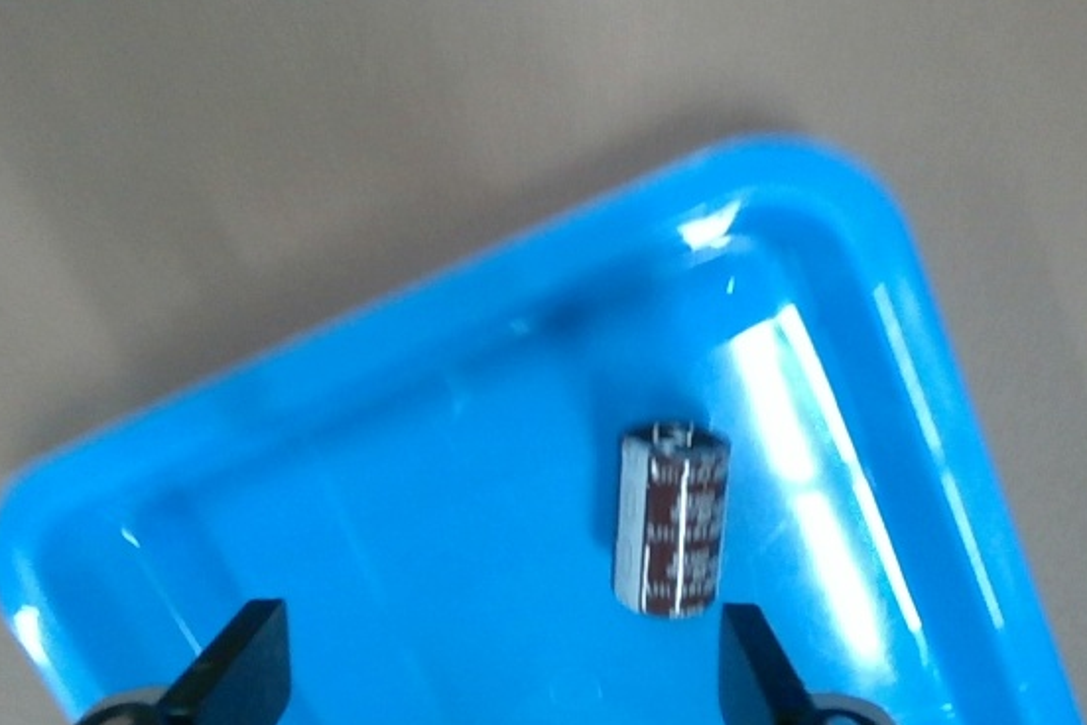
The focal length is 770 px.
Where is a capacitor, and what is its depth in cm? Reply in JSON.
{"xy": [674, 517], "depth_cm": 19.6}
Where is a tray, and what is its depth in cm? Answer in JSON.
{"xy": [410, 530], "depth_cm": 23.0}
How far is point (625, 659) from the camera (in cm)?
23.7
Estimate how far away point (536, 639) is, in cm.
23.7
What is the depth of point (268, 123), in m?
0.208
